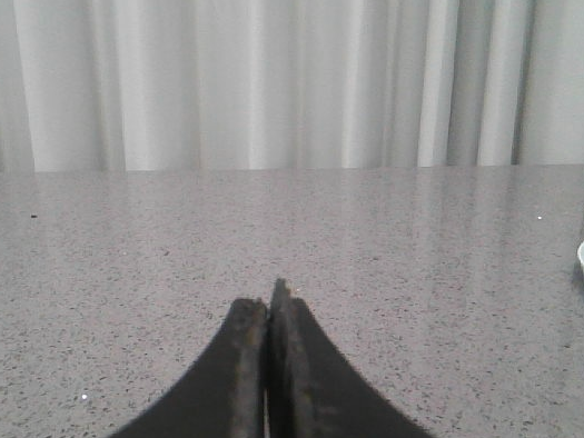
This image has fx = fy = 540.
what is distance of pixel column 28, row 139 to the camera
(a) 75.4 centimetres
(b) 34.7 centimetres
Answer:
(a) 75.4 centimetres
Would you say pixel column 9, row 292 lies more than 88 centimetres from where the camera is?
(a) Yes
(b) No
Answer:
(b) No
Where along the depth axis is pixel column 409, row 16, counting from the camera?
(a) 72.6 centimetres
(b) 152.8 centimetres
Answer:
(a) 72.6 centimetres
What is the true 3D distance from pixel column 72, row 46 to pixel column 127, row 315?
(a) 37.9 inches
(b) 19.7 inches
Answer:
(b) 19.7 inches
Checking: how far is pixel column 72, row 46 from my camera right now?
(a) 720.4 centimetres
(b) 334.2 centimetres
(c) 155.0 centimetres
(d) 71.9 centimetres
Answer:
(d) 71.9 centimetres
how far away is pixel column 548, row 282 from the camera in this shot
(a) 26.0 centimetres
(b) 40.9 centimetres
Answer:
(b) 40.9 centimetres
